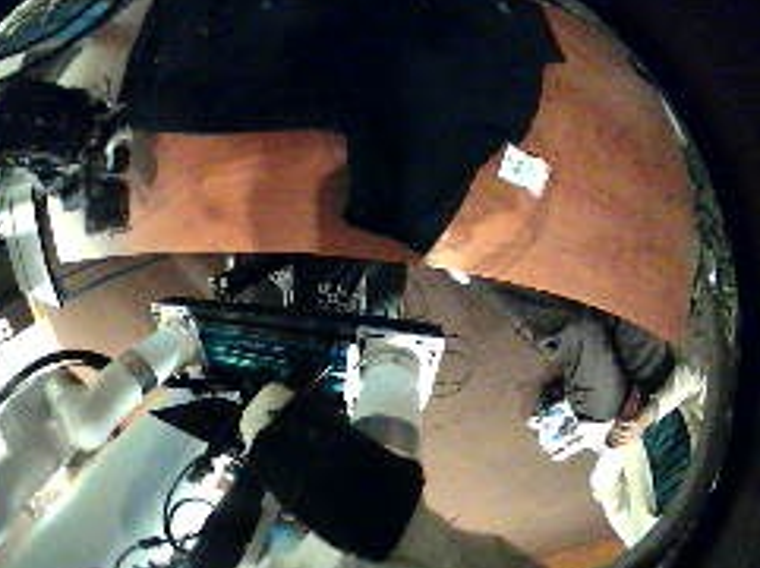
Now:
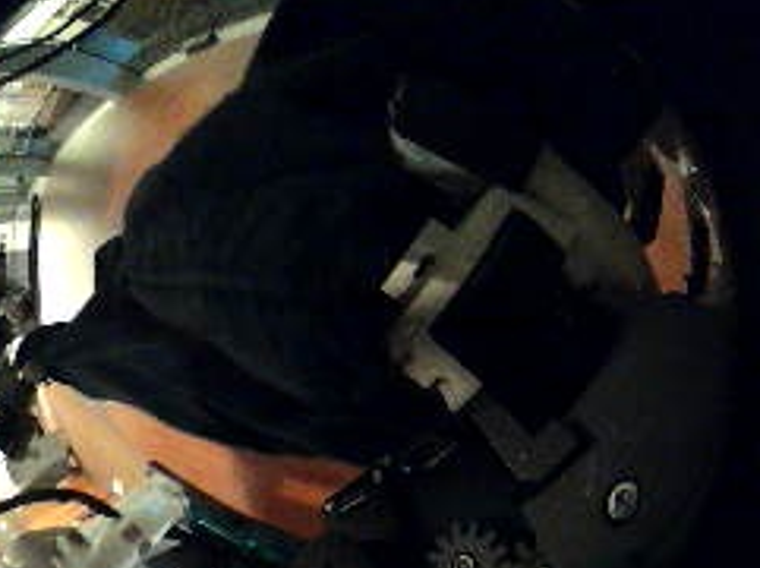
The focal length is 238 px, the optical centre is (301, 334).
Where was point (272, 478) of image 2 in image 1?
[263, 162]
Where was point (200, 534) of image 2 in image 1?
[214, 378]
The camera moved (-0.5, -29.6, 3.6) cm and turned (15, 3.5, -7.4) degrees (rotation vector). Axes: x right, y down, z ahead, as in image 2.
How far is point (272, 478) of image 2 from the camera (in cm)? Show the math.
In image 1: (263, 162)
Lens distortion: too large to triangulate
Estimated depth ≈ 24.0 cm
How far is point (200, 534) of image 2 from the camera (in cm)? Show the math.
In image 1: (214, 378)
Lens distortion: too large to triangulate
Estimated depth ≈ 46.1 cm
